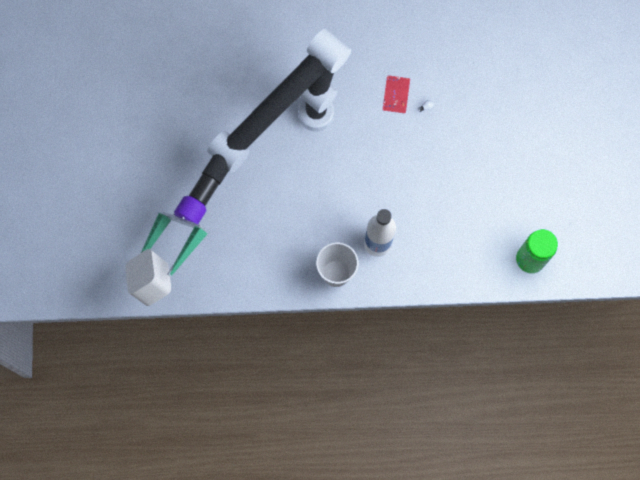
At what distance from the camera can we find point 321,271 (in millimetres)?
2562

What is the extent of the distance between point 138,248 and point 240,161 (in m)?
0.300

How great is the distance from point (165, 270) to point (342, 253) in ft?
1.244

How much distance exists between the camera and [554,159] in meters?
2.679

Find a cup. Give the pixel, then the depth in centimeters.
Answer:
(337, 264), 261.2 centimeters

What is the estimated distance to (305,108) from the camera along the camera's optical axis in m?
2.665

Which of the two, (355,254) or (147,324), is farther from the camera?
(147,324)

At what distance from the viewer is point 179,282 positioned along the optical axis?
2603 mm

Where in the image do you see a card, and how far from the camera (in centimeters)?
(396, 94), 271.2 centimeters

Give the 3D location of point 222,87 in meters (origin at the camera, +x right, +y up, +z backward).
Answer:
(-0.221, 0.346, -2.713)

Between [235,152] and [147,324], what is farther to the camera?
[147,324]

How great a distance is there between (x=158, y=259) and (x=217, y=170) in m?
0.225

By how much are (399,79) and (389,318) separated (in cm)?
90.9

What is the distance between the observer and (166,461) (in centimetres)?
331.0

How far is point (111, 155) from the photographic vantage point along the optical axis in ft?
8.764

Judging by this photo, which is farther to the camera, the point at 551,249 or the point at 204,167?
the point at 204,167

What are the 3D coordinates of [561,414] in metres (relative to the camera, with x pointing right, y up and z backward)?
(0.676, -0.489, -3.351)

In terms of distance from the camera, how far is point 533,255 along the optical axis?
248.5cm

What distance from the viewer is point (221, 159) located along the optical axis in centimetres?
253.1
